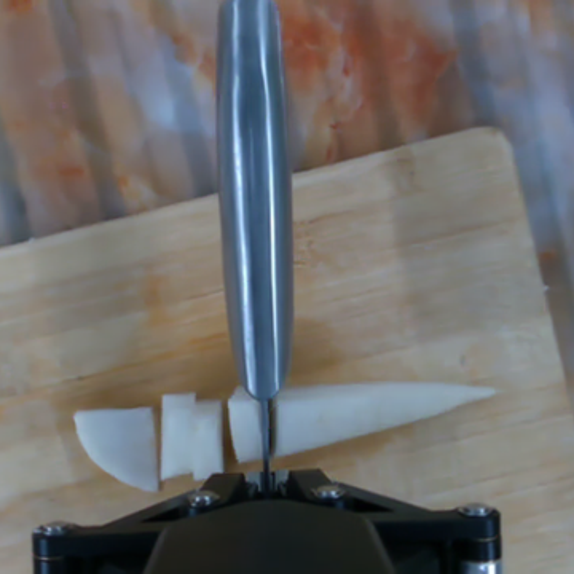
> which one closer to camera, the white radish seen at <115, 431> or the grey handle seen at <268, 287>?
Comparing how far the white radish seen at <115, 431> and the grey handle seen at <268, 287> are from the camera, the nearer is the grey handle.
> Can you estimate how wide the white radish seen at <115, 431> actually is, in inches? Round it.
The real-world width of the white radish seen at <115, 431> is close to 1 in.
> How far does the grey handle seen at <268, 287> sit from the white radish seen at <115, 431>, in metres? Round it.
The Euclidean distance from the white radish seen at <115, 431> to the grey handle seen at <268, 287> measures 0.15 m.
